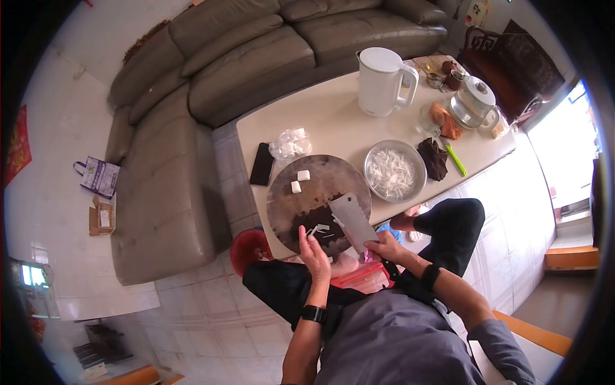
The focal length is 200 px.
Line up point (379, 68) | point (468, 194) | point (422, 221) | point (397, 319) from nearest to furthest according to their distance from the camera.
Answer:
1. point (397, 319)
2. point (379, 68)
3. point (422, 221)
4. point (468, 194)

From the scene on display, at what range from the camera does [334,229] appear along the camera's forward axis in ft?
1.828

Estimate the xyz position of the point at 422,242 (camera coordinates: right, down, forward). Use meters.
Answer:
(0.648, 0.219, 0.949)

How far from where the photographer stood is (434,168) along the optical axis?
0.538 meters

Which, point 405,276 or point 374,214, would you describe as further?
point 374,214

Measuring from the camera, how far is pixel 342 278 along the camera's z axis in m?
0.913

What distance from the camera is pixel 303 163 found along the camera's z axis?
0.620 metres

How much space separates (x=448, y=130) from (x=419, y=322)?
638 millimetres

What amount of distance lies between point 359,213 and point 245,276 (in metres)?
0.422

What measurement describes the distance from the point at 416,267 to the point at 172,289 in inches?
66.16

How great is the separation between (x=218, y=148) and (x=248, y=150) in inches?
29.67

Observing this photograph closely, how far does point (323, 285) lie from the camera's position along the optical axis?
0.445 meters

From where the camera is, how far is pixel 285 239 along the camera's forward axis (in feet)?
1.904

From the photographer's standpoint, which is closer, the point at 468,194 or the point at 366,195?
the point at 366,195

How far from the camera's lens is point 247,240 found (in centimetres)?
93.9

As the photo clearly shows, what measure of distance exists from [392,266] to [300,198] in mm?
332

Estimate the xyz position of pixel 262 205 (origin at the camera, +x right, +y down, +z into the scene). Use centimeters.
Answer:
(-14.0, 0.8, 62.9)

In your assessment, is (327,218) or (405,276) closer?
(405,276)

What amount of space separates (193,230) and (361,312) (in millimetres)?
770

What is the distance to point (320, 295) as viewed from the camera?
42.8 cm

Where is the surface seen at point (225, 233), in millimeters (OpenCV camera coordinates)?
(-457, 174, 1041)

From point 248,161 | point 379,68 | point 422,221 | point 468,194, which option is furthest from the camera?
point 468,194

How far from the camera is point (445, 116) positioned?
0.539m
